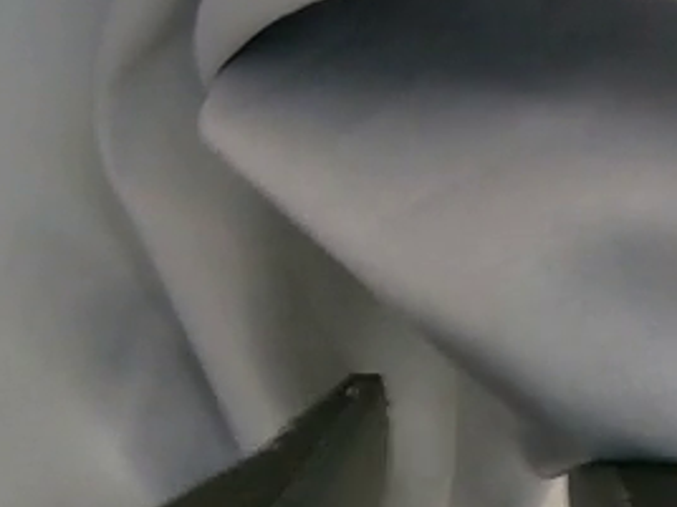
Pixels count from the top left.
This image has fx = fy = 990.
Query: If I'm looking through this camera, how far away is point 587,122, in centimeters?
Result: Roughly 10.7 cm.
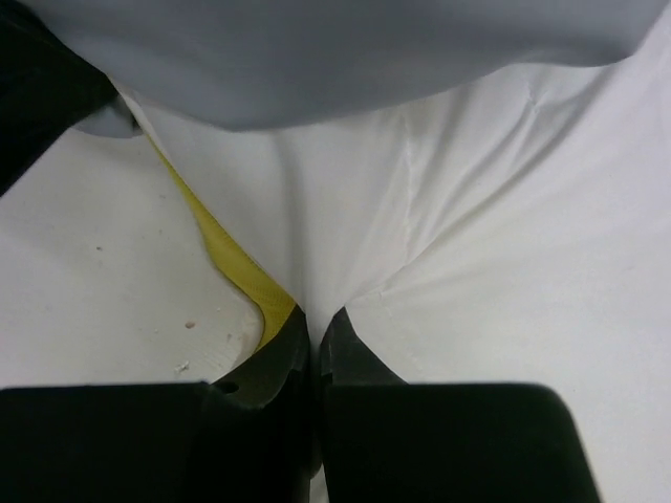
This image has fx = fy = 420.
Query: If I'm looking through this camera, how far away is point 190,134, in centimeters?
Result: Roughly 21.3 cm.
